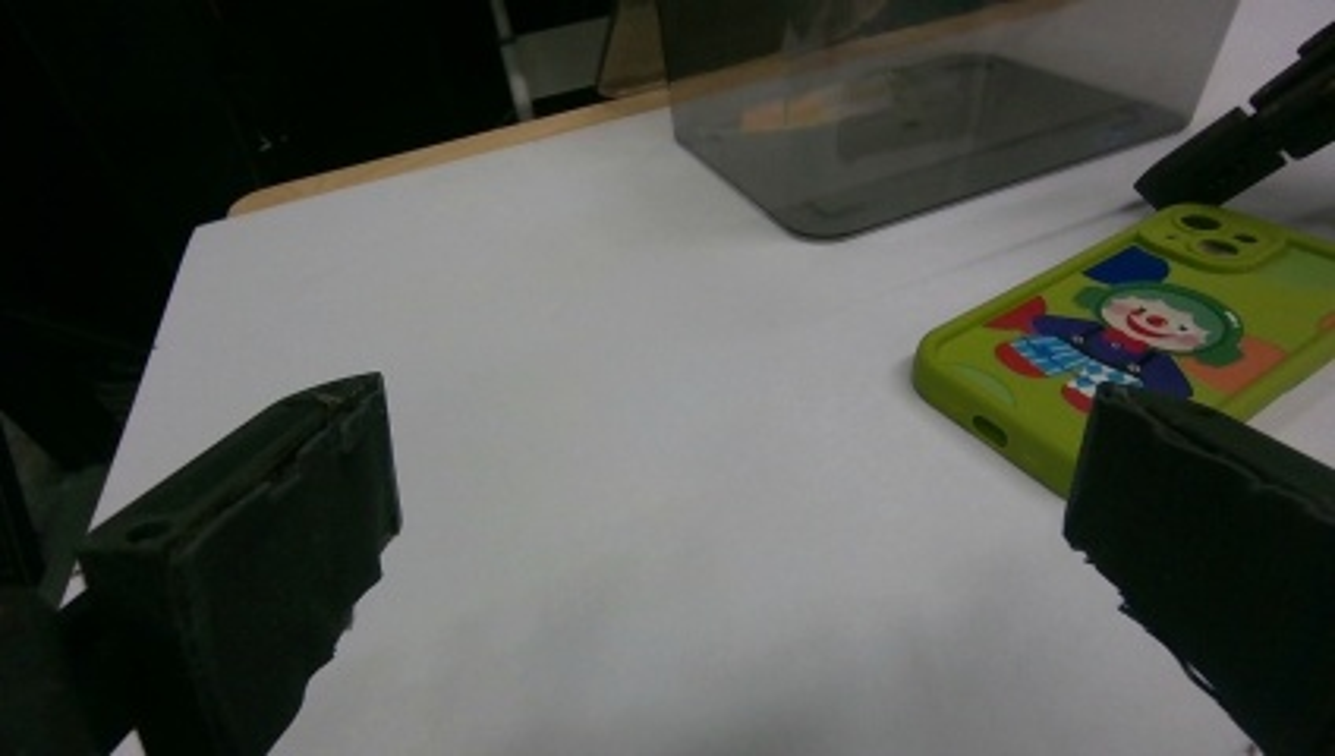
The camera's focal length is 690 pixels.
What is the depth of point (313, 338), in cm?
28.5
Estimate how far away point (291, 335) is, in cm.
29.0
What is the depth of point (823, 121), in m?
0.262
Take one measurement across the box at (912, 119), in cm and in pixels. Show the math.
Physical size ≈ 25.2 cm
Opposite edges: (675, 119), (1188, 119)
Apparent size = 1188 - 675 = 513 px
